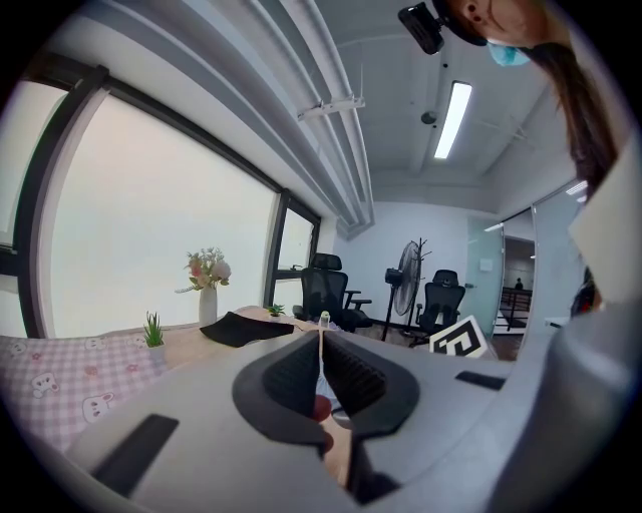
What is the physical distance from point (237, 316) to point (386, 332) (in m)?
1.555

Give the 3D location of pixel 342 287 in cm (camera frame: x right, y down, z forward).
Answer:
(24.4, 34.1, 164.6)

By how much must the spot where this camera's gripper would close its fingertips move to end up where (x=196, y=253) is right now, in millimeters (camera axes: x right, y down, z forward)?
(-464, -62, 353)

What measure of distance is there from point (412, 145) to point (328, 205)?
208.9 cm

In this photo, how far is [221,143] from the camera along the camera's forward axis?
0.786 m

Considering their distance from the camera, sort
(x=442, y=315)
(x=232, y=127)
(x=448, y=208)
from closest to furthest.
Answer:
(x=232, y=127) < (x=442, y=315) < (x=448, y=208)

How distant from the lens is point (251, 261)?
4.311ft

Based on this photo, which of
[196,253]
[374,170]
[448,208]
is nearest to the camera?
[196,253]

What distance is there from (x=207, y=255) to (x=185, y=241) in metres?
0.486

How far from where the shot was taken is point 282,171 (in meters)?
1.168

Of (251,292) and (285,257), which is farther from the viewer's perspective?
(285,257)

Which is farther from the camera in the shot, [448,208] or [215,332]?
[448,208]

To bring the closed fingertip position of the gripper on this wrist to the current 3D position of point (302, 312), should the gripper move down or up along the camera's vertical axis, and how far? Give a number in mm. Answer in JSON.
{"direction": "down", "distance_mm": 399}

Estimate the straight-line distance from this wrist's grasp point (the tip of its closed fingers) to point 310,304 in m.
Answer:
1.474

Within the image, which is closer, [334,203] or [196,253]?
[196,253]

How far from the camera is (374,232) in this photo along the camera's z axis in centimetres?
298.8

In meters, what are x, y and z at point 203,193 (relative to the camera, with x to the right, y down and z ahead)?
(-0.782, -0.419, 0.818)

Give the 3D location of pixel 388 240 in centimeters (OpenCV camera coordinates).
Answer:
(136.1, -31.1, 286.2)

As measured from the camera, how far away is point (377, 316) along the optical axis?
2.756 metres

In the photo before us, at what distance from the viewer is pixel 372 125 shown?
193.9 centimetres

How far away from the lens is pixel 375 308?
9.150ft

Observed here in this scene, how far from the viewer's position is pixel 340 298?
5.316 ft

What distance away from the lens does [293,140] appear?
3.438 ft

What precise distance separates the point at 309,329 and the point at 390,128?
3000 mm

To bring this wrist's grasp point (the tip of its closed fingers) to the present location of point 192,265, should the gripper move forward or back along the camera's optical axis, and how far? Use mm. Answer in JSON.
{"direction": "forward", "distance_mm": 326}

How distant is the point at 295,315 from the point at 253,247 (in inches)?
27.97

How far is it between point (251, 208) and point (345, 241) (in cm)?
224.7
